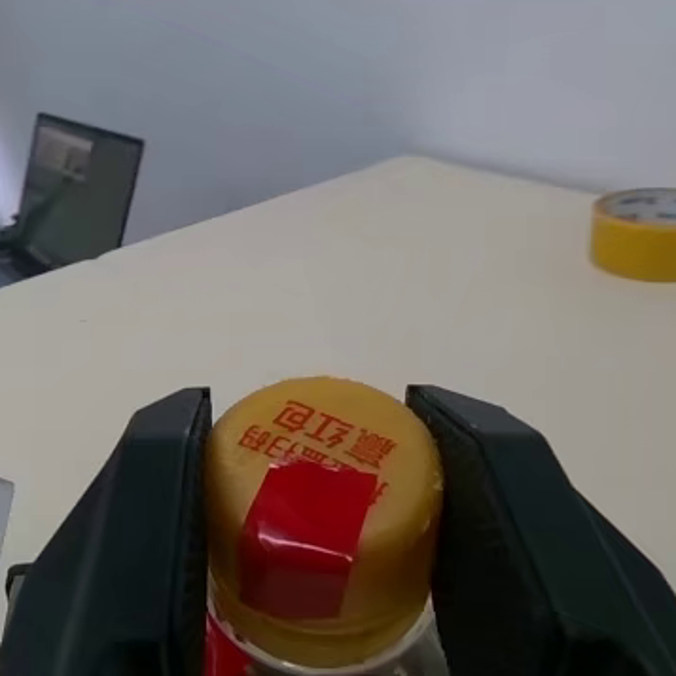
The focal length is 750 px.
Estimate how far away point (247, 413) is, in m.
0.088
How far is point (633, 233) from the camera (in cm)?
53.0
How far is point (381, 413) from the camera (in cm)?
8.6
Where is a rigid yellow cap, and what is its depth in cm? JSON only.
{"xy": [324, 480], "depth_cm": 7.9}
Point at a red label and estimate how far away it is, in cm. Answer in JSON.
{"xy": [307, 514], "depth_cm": 7.6}
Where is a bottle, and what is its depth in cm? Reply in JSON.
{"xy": [324, 580], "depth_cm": 7.5}
